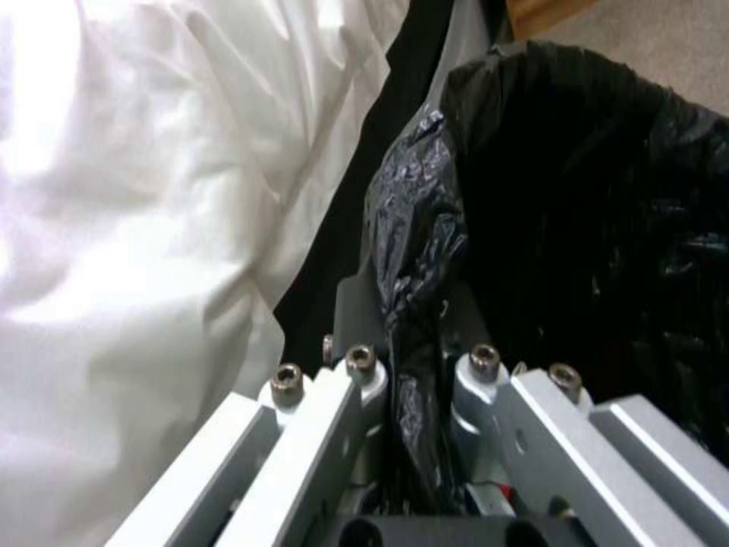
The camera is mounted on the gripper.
Depth check: which is nearer the camera, the spot at (103, 525) or the spot at (99, 163)? spot at (103, 525)
From this vantage point, how far off is the spot at (97, 193)? Answer in m. Just the number. 0.200
Check whether the distance from the camera to the spot at (199, 208) exceeds 0.12 m. Reply YES or NO. YES
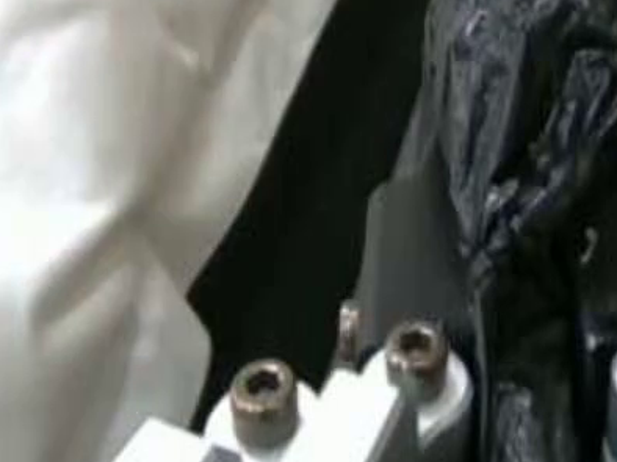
Depth check: which is nearer the camera, the spot at (259, 198) or the spot at (99, 450)? spot at (99, 450)
From this vantage point, how far off is the spot at (566, 231)? Answer in m. Just the number. 0.106
Check whether the distance from the camera to the spot at (277, 102) exceeds 0.7 m. Reply YES or NO. NO
